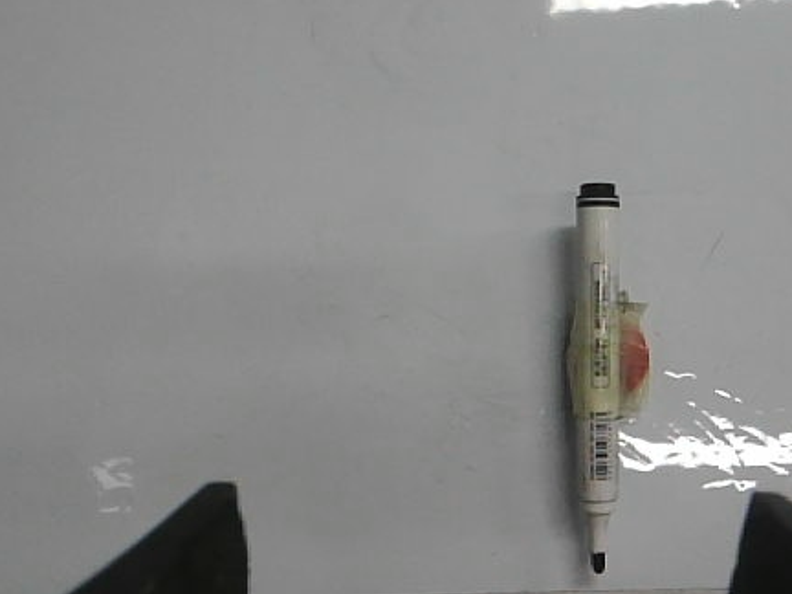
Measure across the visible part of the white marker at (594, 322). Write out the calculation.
Real size ≈ 13.5 cm
Opposite edges: (594, 184), (594, 571)
Size in pixels = 571 − 184 = 387 px
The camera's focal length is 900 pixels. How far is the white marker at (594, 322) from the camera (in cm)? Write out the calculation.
Distance from the camera = focal length × real size / size in pixels = 900 × 13.5 / 387 = 31.4 cm
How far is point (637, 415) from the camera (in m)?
0.331
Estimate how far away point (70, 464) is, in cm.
33.4
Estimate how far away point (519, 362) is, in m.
0.339
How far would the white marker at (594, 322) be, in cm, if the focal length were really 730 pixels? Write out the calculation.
Distance from the camera = focal length × real size / size in pixels = 730 × 13.5 / 387 = 25.5 cm
